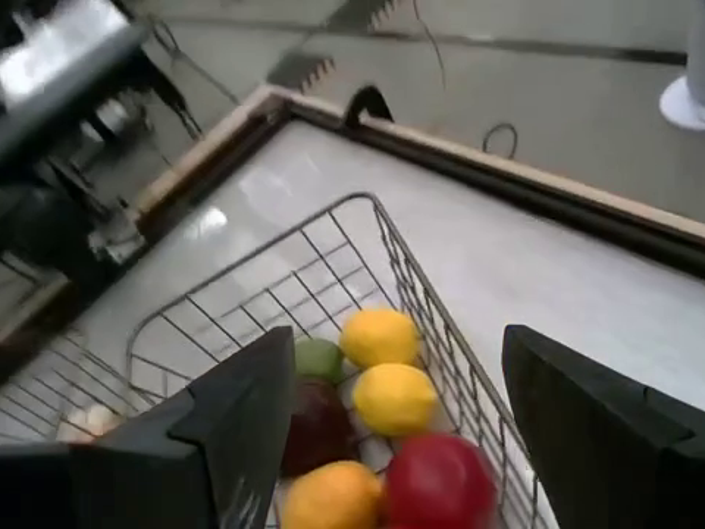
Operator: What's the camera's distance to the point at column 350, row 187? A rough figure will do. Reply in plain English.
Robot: That's 55 centimetres.
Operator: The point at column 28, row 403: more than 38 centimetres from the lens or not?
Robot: yes
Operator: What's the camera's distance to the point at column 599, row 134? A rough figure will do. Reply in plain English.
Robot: 152 centimetres.
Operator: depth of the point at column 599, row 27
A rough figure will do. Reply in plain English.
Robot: 181 centimetres.
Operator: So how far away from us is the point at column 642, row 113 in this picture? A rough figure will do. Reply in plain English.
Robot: The depth is 149 centimetres.
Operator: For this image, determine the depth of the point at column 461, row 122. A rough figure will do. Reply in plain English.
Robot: Estimated at 183 centimetres.
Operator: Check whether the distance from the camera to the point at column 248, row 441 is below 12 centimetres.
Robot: yes
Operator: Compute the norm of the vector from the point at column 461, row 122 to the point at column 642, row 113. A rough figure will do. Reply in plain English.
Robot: Looks like 60 centimetres.
